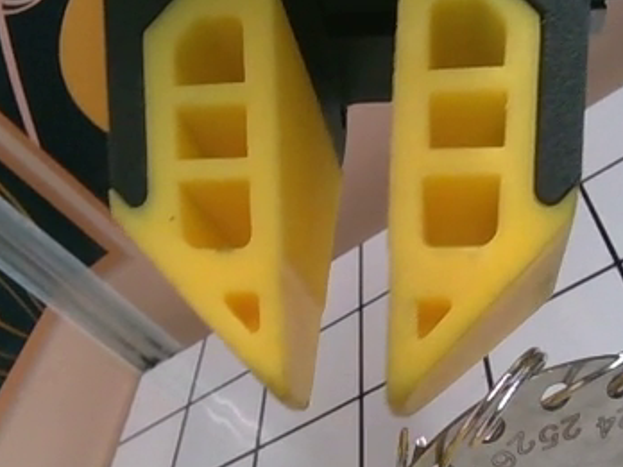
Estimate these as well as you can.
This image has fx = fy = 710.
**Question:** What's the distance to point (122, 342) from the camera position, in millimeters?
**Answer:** Approximately 832 millimeters.

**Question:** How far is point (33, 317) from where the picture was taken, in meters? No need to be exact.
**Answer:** Approximately 0.77 meters.

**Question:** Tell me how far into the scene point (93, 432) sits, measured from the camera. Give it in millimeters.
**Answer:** Approximately 744 millimeters.

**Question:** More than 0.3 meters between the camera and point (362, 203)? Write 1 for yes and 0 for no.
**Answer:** 1

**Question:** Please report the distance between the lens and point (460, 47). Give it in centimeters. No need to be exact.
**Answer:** Approximately 11 centimeters.

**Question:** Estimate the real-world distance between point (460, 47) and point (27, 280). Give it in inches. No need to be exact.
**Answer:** Approximately 30 inches.

